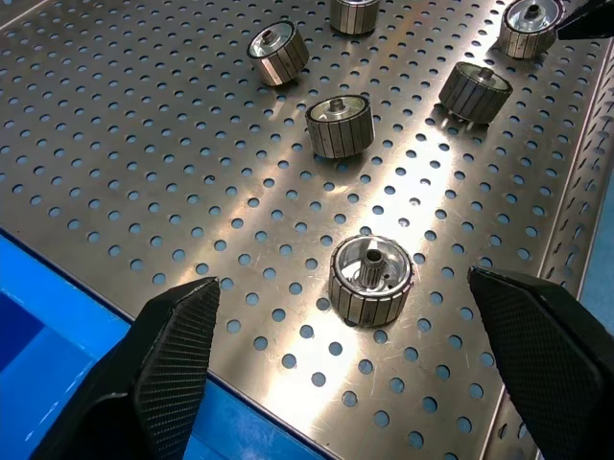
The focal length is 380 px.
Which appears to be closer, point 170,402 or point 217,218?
point 170,402

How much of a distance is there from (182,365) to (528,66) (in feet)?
0.968

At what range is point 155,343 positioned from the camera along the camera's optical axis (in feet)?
0.223

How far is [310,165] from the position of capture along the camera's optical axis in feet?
0.723

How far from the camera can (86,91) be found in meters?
0.252

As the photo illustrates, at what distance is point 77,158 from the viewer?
22.5cm

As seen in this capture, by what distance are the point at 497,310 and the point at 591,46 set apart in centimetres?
28.8

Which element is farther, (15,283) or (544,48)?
(544,48)

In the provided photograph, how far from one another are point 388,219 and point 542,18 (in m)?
0.191

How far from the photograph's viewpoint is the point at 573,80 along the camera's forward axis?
0.839ft

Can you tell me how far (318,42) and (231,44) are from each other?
0.063 m

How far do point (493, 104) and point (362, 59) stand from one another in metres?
0.094

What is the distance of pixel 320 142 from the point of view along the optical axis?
21.3 cm

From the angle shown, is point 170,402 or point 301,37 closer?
point 170,402

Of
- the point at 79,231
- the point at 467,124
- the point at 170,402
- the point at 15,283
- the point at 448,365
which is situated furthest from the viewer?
the point at 467,124

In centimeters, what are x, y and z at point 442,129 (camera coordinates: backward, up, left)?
(-23.4, 6.3, -8.4)

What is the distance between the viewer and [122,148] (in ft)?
0.748

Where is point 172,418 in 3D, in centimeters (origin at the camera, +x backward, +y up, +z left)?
(-7.1, -3.5, 2.5)

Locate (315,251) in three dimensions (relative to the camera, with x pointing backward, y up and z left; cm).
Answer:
(-19.5, -1.0, -0.4)

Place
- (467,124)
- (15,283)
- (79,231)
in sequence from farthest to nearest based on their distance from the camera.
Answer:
(467,124) > (79,231) > (15,283)

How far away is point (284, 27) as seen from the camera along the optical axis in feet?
0.814

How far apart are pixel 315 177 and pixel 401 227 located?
0.183ft

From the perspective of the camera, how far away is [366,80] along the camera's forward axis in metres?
0.252
